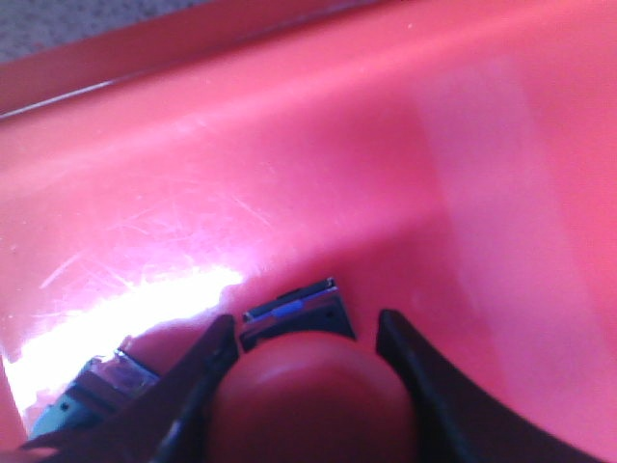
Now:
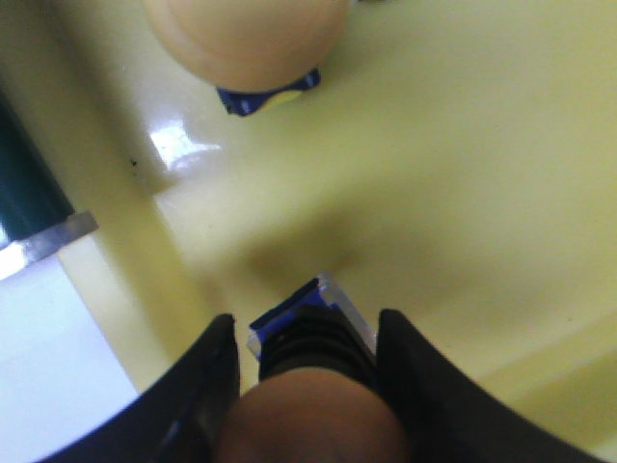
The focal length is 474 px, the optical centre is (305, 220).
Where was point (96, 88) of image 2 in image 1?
out of view
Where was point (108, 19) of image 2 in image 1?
out of view
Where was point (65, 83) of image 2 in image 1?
out of view
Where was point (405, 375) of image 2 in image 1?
on the gripper
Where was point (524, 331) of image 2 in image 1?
out of view
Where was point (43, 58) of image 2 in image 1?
out of view
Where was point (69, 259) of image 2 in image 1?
out of view
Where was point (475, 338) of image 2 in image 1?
out of view
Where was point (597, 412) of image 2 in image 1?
out of view
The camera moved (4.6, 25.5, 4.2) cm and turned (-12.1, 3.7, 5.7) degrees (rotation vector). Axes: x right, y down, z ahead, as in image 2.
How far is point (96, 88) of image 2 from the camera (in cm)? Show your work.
In image 1: out of view, so can't triangulate
Depth ≈ 15.9 cm
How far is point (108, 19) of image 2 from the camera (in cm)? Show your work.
In image 1: out of view, so can't triangulate
Depth ≈ 15.7 cm
